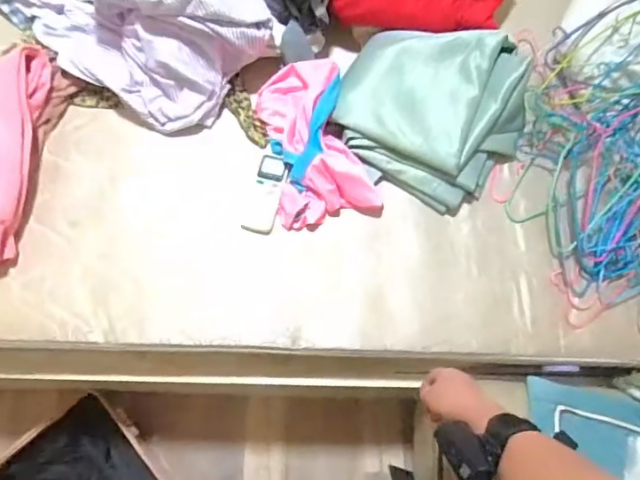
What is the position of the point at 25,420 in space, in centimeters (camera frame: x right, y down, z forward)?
(-67.2, 41.1, 114.4)

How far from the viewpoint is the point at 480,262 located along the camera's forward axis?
3.035 feet

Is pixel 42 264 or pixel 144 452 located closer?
pixel 42 264

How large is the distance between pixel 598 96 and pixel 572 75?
6.7 cm

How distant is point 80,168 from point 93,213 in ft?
0.328

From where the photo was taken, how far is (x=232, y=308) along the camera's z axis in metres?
0.892

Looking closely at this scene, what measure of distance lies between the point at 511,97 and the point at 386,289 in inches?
16.87

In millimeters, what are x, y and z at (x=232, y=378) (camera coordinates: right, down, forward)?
(-158, 251, 908)

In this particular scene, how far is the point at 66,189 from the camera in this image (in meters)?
0.950

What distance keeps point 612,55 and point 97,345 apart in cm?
109.1

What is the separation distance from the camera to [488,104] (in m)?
0.928

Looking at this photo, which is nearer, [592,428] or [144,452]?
[592,428]

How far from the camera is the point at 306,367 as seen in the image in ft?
3.007

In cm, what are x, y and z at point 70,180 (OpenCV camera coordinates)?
(-47.5, -11.4, 95.7)

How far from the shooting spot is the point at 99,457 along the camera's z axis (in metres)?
1.176

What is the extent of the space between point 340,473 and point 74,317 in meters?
0.746

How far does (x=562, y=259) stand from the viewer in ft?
3.056

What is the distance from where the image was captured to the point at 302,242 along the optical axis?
0.919 meters

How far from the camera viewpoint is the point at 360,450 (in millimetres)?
1253

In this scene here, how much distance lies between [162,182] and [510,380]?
74.1cm
